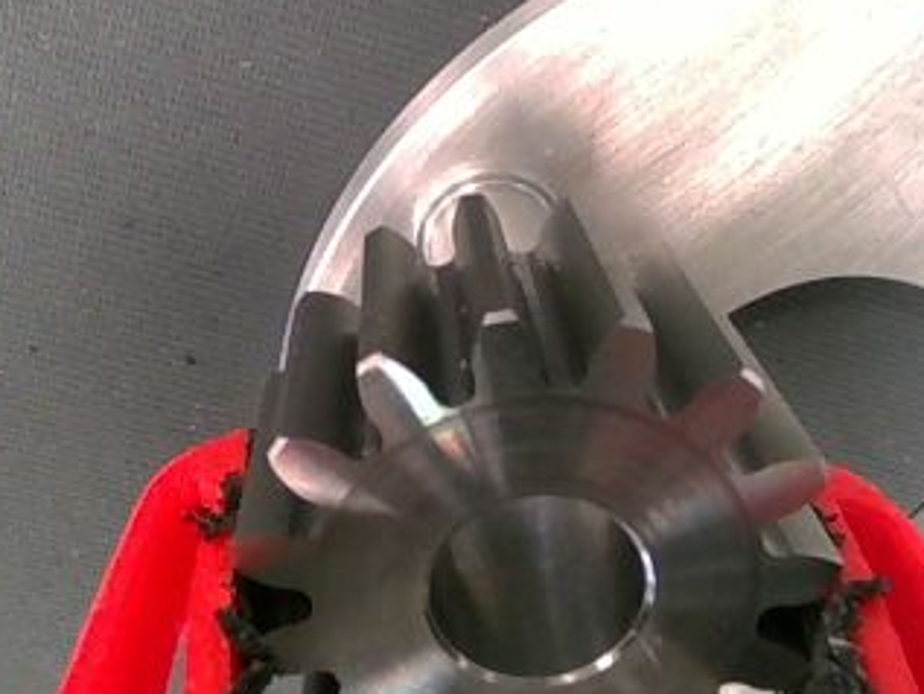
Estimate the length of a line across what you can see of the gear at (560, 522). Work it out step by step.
Actual span ≈ 4.0 cm
Endpoints: (262, 453), (829, 585)
Span in pixels = √((829 − 262)² + (585 − 453)²) = 582 px
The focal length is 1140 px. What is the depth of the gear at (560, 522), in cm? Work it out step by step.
Depth = focal length × actual span ÷ span in pixels = 1140 × 4.0 ÷ 582 = 7.8 cm
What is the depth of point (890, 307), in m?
0.143
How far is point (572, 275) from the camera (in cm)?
8.5
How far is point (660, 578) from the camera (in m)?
0.076
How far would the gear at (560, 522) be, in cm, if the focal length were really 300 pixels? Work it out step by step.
Depth = focal length × actual span ÷ span in pixels = 300 × 4.0 ÷ 582 = 2.1 cm
